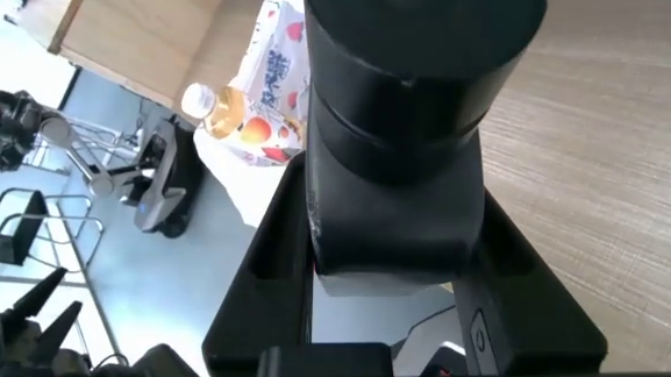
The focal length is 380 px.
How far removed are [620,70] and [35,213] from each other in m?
3.892

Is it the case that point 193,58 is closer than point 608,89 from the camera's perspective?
No

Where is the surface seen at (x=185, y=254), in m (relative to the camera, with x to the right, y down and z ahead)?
(-0.809, 0.356, 2.084)

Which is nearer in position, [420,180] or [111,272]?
[420,180]

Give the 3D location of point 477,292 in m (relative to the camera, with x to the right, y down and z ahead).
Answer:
(0.032, 0.023, 0.085)

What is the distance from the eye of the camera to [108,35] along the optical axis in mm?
820

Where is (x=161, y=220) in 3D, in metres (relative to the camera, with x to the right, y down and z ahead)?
(-0.922, 0.169, 2.037)

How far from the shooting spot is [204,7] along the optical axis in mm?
903

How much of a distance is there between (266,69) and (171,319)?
1.817 metres

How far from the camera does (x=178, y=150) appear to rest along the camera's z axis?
2.073m

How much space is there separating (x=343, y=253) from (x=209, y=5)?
992 mm

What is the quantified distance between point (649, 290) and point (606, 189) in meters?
0.083

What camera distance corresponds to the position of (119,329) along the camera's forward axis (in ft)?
7.594

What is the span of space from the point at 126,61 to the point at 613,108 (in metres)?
0.916

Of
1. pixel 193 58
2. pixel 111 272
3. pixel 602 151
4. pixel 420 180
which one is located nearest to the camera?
pixel 420 180

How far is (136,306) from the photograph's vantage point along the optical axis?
2258mm

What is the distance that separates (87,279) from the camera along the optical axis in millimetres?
2824

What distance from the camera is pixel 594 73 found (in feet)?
1.127

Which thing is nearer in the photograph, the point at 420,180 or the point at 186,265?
the point at 420,180

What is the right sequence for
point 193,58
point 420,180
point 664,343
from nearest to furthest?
point 420,180 < point 664,343 < point 193,58

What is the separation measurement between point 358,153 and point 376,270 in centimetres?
3.0

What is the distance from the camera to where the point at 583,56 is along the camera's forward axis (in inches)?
13.97

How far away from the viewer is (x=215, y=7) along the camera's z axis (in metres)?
0.919
